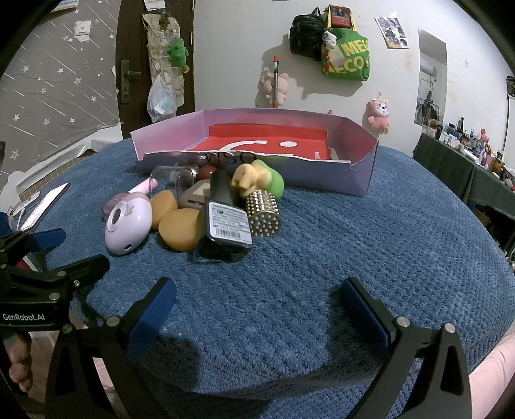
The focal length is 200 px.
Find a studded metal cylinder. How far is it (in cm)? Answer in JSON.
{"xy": [261, 204], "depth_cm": 14.5}
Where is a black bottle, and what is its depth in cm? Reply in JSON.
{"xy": [226, 240], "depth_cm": 11.3}
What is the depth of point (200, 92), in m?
1.30
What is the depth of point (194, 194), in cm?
16.9
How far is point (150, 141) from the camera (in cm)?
26.1
